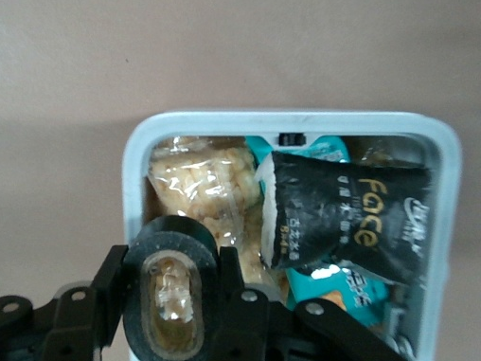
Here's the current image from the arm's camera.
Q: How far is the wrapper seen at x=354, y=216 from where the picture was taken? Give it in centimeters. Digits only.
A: 16.2
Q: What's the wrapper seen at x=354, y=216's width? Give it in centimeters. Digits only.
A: 4.7
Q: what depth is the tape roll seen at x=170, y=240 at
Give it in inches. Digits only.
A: 5.6
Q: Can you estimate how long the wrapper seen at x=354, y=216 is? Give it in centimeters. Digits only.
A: 7.7
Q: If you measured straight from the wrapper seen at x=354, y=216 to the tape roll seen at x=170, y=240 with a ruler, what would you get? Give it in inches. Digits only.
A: 3.3
